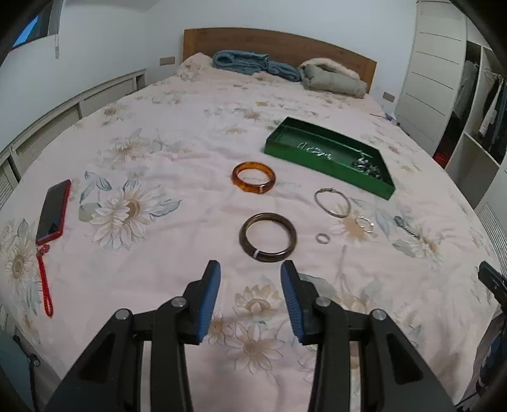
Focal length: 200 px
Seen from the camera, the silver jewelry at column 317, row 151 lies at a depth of 45 cm.
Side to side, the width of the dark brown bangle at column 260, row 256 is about 8 cm.
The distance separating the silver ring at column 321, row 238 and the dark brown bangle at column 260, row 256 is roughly 10 cm.
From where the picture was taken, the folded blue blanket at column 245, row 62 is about 114 cm away.
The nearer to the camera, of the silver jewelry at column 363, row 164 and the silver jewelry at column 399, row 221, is the silver jewelry at column 399, row 221.
